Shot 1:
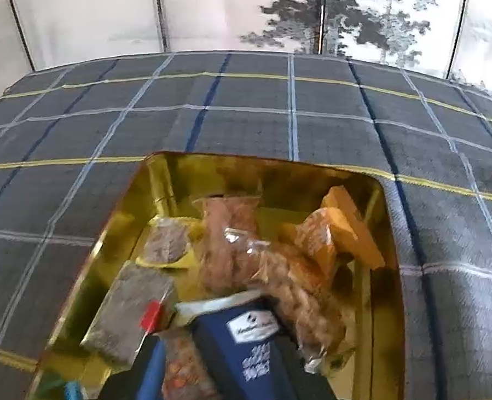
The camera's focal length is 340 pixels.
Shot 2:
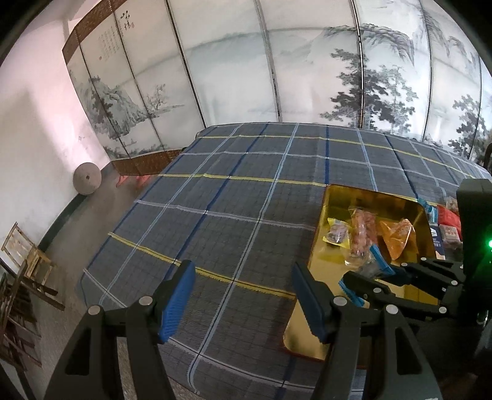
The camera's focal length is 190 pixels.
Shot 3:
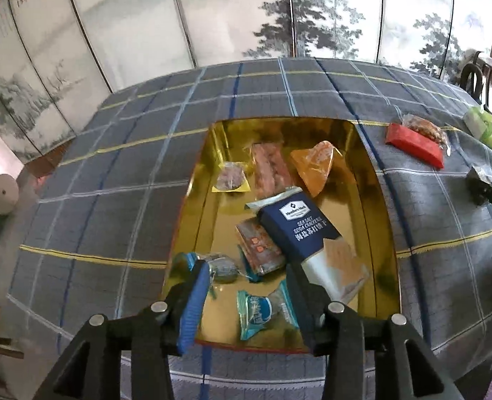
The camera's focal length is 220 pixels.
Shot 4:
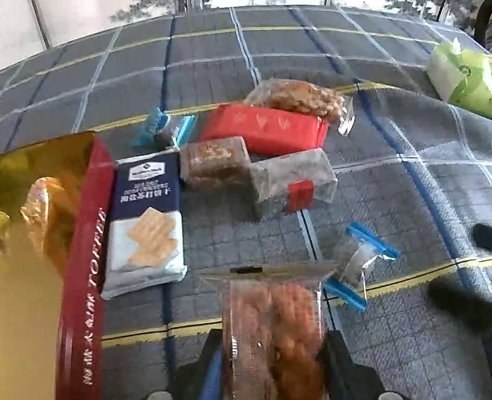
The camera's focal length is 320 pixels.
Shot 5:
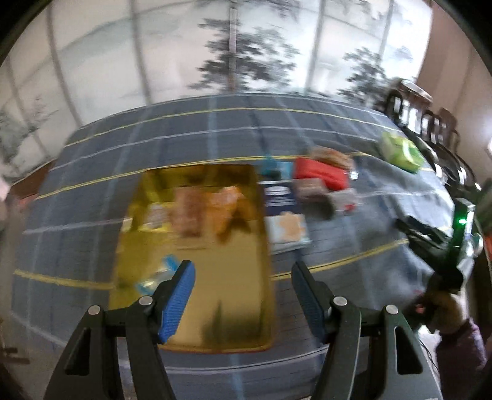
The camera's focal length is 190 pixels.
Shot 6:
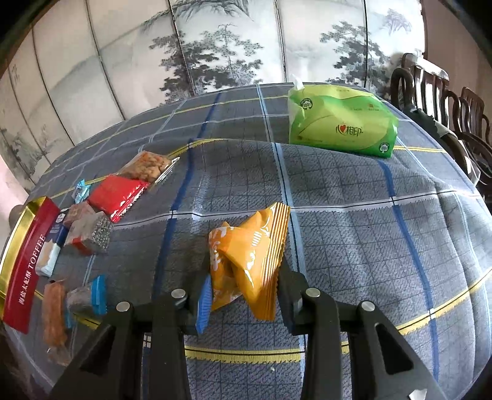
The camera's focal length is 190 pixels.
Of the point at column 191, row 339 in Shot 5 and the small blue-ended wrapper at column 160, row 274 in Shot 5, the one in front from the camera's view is the point at column 191, row 339 in Shot 5.
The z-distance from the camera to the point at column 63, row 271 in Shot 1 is 228 mm.
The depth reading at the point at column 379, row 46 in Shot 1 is 935 mm.
